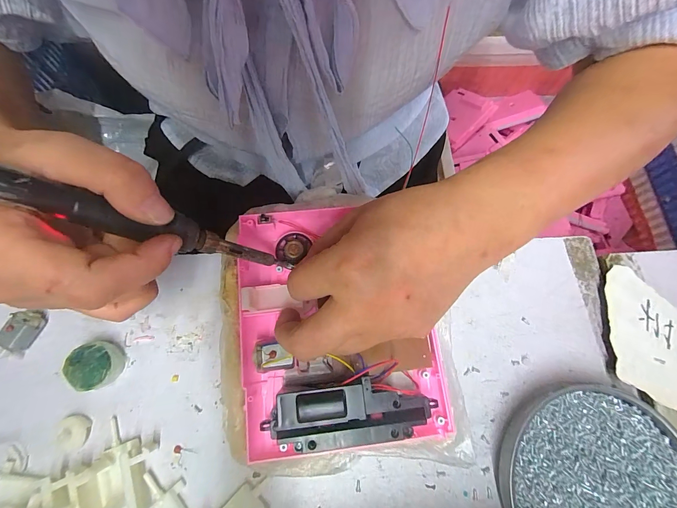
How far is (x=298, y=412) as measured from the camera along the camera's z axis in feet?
0.567

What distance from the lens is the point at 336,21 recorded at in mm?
177

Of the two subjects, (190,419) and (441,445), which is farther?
(190,419)

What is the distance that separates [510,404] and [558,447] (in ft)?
0.131

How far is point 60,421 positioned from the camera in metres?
0.222

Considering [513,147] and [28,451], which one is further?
[28,451]

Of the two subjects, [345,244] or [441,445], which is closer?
[345,244]

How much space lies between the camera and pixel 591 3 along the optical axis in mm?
177

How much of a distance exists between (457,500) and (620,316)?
19.8cm

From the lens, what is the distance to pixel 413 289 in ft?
0.512

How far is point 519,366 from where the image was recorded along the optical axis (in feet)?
0.827

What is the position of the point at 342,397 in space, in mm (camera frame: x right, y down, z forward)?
(2, 82, 175)

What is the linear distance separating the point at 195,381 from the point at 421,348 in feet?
0.561

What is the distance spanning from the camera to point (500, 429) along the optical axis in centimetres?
23.6

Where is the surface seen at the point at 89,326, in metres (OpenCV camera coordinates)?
(-0.197, 0.057, 0.244)

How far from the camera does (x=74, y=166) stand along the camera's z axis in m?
0.135

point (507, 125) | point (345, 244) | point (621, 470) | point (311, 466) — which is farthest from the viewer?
point (507, 125)

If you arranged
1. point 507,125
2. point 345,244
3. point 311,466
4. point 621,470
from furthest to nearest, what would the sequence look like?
point 507,125 → point 621,470 → point 311,466 → point 345,244

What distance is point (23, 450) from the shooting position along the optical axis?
215 millimetres

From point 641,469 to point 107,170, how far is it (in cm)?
38.5

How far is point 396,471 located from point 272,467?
0.092 meters

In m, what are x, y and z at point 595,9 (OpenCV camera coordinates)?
(0.148, -0.141, 0.178)

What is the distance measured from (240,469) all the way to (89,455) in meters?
0.108
